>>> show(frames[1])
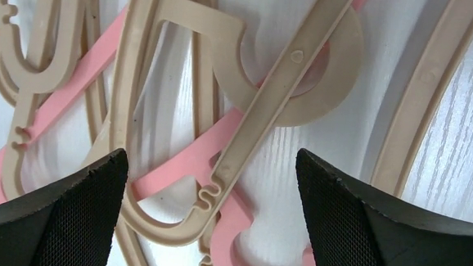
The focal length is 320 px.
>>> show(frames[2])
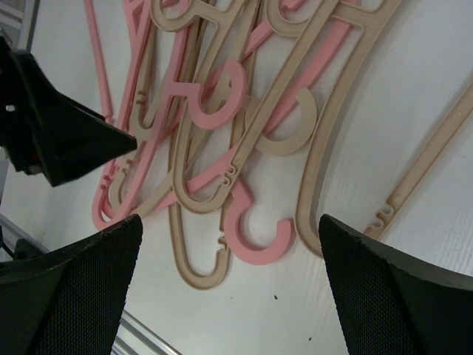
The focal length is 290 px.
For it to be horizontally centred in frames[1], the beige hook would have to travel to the left.
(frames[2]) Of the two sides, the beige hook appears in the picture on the right.
